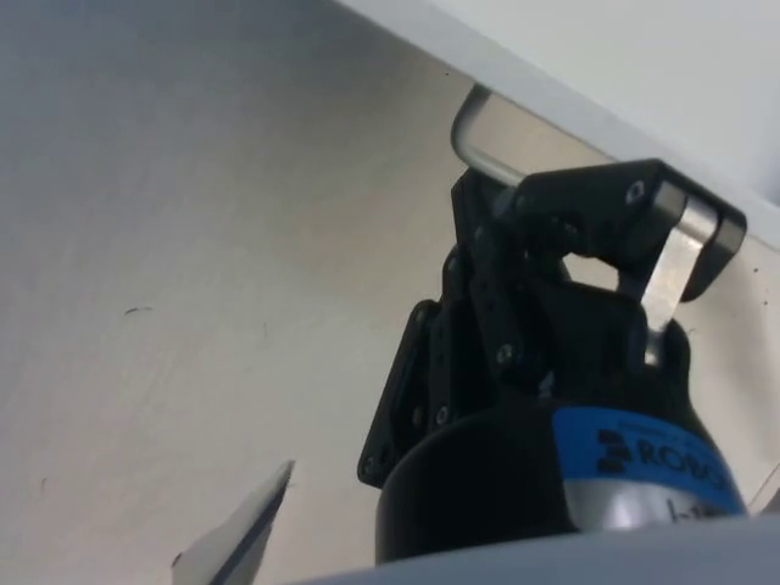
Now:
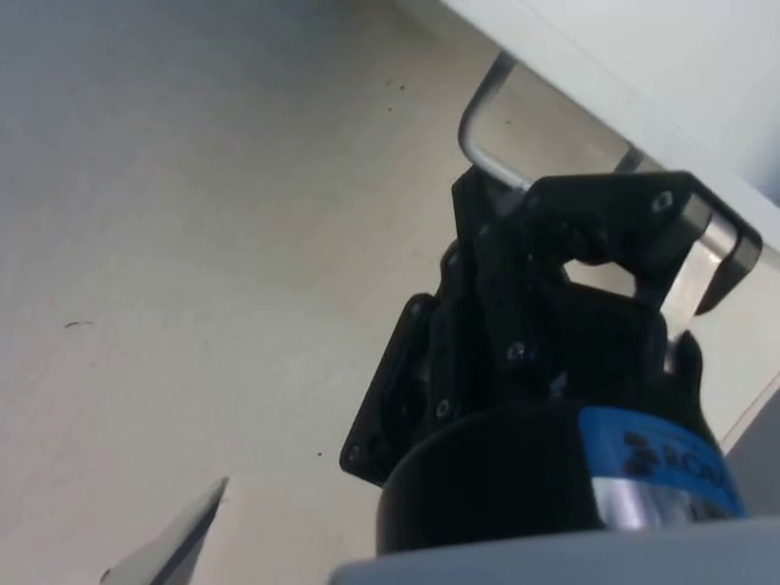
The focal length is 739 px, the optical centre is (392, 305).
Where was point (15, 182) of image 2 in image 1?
[66, 169]
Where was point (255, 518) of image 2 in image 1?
[322, 502]
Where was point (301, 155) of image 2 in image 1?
[353, 127]
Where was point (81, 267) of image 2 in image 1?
[136, 253]
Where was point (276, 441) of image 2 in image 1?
[340, 424]
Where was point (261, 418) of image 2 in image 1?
[324, 401]
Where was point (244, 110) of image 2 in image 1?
[292, 83]
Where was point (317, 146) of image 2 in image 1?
[369, 117]
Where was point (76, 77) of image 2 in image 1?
[120, 59]
